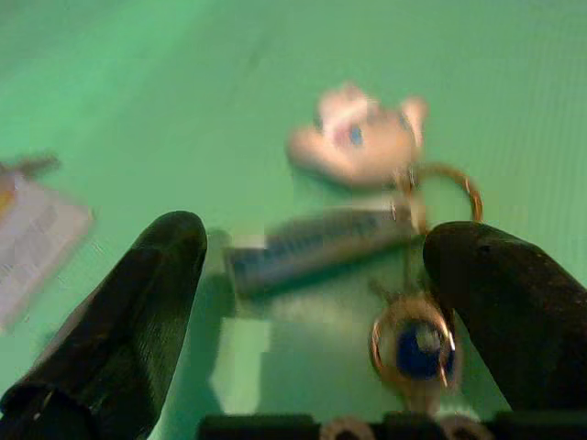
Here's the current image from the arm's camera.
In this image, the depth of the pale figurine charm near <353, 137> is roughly 10 centimeters.
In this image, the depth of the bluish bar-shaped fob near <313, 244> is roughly 11 centimeters.
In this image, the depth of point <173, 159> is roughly 14 centimeters.
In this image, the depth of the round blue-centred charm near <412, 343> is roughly 9 centimeters.
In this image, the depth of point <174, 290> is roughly 8 centimeters.
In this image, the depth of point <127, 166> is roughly 14 centimeters.
